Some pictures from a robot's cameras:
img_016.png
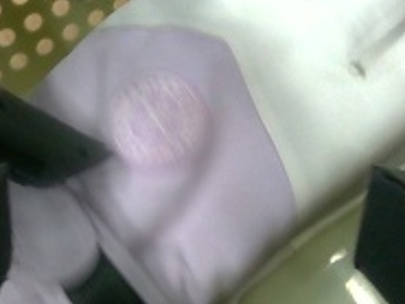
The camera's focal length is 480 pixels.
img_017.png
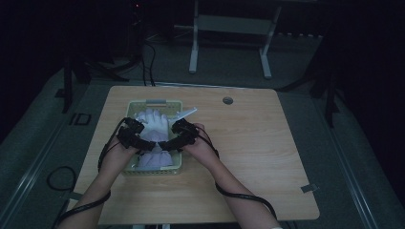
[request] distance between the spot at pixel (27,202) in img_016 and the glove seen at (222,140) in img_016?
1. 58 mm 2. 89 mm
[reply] 1.
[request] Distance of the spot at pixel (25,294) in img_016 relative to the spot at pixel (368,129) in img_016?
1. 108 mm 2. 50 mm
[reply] 1.
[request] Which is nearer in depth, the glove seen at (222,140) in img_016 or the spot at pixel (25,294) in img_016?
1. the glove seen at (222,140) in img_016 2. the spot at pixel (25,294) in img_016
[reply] 2.
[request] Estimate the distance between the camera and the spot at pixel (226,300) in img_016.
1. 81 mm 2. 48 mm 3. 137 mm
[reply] 3.
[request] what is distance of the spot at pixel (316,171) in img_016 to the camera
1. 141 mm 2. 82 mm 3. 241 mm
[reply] 1.
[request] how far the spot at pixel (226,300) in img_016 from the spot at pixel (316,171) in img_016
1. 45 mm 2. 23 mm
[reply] 1.
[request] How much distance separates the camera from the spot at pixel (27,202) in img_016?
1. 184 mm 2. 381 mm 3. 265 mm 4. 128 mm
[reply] 4.
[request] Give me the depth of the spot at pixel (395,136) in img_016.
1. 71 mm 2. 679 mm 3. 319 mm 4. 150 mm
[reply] 4.
